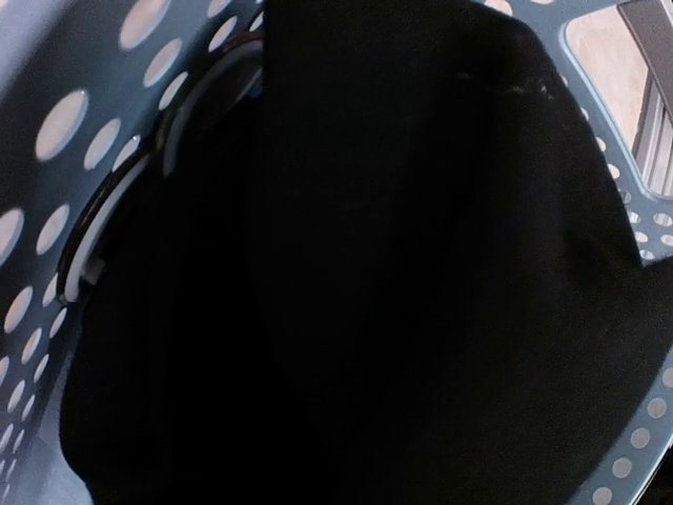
Q1. Which has more distance from the camera: the spot at pixel 555,37 or the spot at pixel 645,174?
A1. the spot at pixel 645,174

Q2. Is the spot at pixel 594,480 farther from the camera than the spot at pixel 588,63, or is it the other way around?
A2. the spot at pixel 588,63

Q3. How far does the camera sit from the spot at pixel 614,481 (millimetres)? A rough figure will do.
A3. 103 millimetres

Q4. Give the depth of the spot at pixel 598,15 relative to the camera. Measure in millimetres. A rough figure will do.
A4. 154 millimetres

Q5. Looking at this photo, what's the depth of the spot at pixel 619,92 (millimetres)? A rough figure will do.
A5. 167 millimetres

